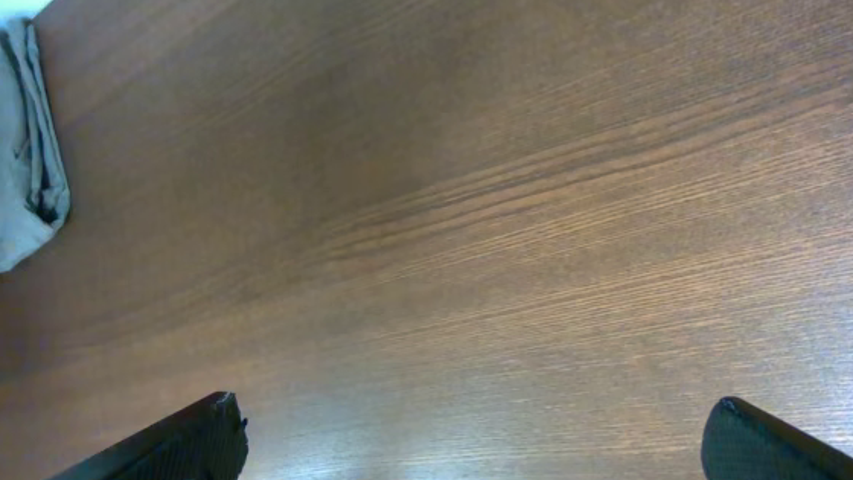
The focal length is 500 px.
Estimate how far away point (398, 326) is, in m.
0.40
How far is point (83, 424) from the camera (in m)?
0.60
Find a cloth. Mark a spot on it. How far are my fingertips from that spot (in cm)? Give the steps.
Where the fingertips would meet: pixel (472, 420), depth ≈ 9.5 cm
Cloth: pixel (29, 188), depth ≈ 59.9 cm
Ahead = object depth − fingertip depth = 59.9 − 9.5 = 50.4 cm
Right of the fingertips ≈ -54.4 cm
Down from the fingertips ≈ -9.7 cm
Total distance = √(ahead² + right² + down²) = √(50.4² + (-54.4)² + (-9.7)²) = 74.8 cm
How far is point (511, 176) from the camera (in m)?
0.36
